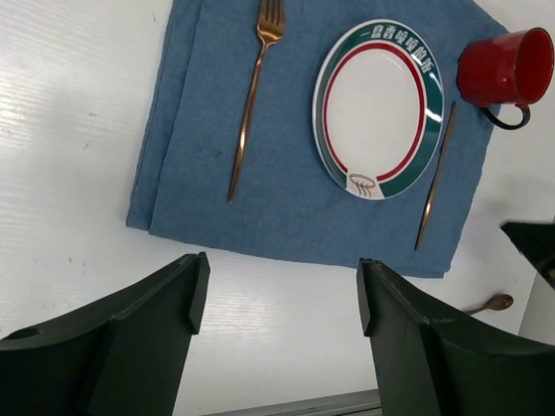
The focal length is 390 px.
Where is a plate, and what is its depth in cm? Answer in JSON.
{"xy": [378, 93], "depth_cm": 45.7}
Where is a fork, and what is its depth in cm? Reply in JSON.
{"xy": [270, 27], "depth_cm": 36.5}
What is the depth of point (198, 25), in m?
0.339
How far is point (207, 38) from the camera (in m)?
0.345
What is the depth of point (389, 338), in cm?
10.8
